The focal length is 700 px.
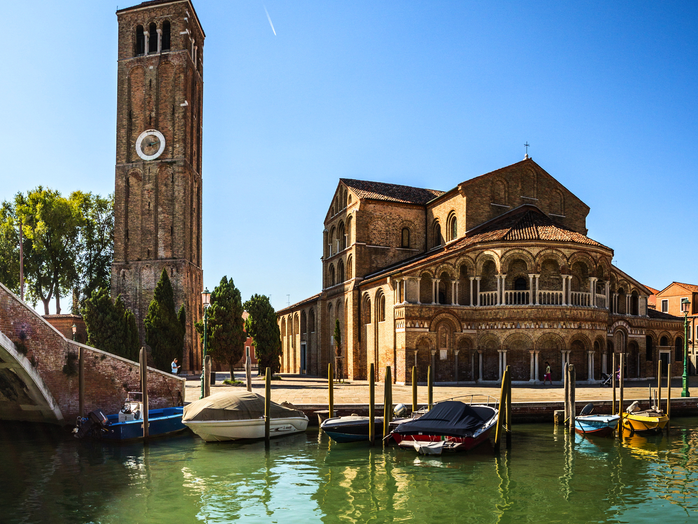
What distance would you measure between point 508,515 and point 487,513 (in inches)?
14.3

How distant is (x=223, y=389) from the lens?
98.3 ft

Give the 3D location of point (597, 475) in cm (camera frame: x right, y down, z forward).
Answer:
(551, 473, 1498)

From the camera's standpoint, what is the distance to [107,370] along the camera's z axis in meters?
21.9

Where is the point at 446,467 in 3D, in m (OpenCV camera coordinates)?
(2.34, 4.90, 16.48)

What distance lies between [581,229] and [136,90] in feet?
92.1

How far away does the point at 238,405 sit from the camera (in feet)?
65.5

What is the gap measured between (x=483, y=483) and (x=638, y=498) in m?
3.12

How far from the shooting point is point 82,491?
1407cm

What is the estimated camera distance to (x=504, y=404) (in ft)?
64.0

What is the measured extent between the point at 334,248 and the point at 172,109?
42.3 feet

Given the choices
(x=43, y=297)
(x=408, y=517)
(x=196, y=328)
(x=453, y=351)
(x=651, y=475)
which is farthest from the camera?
(x=43, y=297)

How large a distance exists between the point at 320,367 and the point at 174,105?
1827 cm

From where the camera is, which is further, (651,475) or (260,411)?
(260,411)

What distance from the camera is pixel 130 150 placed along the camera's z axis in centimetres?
4365

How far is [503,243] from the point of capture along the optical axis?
3321 cm

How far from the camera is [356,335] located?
38733 millimetres

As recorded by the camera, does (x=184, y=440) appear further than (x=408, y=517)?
Yes

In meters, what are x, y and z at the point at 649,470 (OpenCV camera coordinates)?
(6.95, 4.81, 15.53)

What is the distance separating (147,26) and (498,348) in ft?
95.3

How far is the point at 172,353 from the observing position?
36.1 metres

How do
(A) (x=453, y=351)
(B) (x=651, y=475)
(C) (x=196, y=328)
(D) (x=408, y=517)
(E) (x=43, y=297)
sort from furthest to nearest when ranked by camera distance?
(E) (x=43, y=297) → (C) (x=196, y=328) → (A) (x=453, y=351) → (B) (x=651, y=475) → (D) (x=408, y=517)
